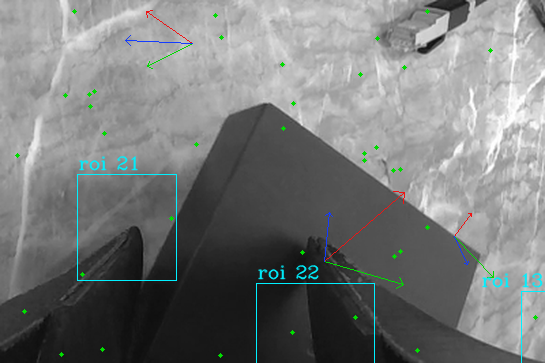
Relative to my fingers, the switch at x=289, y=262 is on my right.
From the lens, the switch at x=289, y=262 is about 6 inches away.
